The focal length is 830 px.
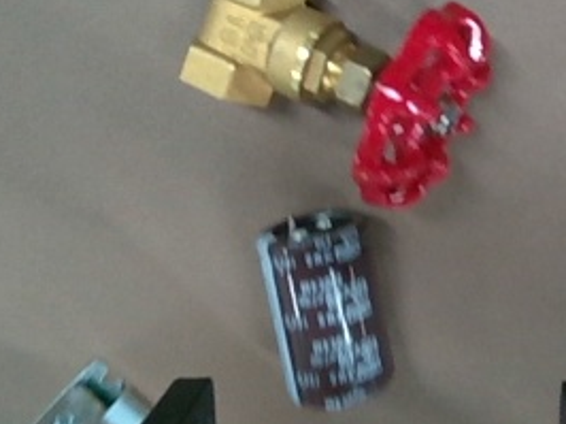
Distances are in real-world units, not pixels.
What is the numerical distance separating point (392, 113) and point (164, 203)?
91mm

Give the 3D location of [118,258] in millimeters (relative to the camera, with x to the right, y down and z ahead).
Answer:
(-47, 13, 256)

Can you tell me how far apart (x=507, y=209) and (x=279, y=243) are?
0.06 m

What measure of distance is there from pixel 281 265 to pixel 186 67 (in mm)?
56

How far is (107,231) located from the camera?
0.25 meters

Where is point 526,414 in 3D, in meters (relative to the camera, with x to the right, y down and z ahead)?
(0.072, 0.060, 0.241)

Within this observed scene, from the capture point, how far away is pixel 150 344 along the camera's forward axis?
26.2 cm

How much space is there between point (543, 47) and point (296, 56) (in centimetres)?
6.6

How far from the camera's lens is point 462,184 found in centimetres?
22.6

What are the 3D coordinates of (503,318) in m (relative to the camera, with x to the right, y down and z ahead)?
(0.063, 0.031, 0.234)

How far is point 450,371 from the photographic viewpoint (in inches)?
9.56

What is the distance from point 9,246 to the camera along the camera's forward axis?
263 millimetres

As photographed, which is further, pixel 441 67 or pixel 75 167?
pixel 75 167

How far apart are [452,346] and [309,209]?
0.189ft

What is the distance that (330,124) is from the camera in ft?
0.76

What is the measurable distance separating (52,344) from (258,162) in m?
0.09

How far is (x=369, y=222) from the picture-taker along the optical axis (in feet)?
0.77

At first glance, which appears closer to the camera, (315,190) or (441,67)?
(441,67)

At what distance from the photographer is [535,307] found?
23.1 cm

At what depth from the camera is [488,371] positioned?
240mm
